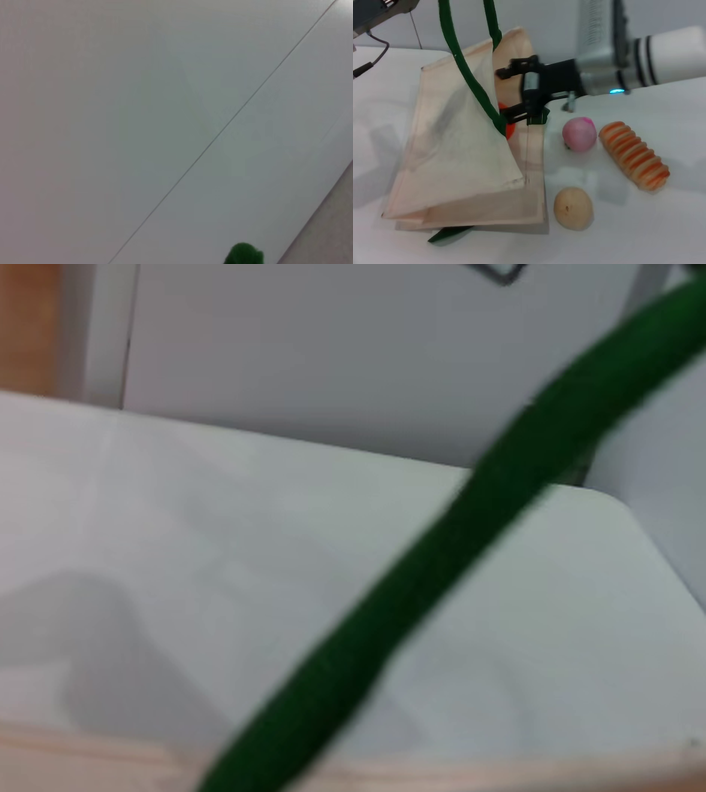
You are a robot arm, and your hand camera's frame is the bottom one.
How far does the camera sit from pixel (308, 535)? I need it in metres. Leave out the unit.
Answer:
0.572
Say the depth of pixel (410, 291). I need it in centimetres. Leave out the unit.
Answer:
69.2
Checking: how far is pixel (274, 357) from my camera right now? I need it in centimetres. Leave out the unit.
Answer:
70.3
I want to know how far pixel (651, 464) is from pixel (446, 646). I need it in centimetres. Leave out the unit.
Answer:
29.5
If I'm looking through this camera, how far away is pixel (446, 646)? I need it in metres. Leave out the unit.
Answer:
0.507
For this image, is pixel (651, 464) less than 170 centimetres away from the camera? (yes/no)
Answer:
Yes
